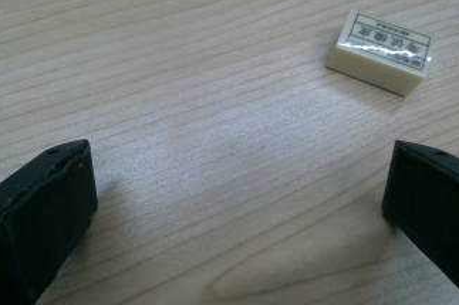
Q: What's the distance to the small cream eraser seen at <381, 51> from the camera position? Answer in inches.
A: Roughly 4.4 inches
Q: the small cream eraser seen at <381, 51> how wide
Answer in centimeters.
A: Roughly 3.2 centimeters
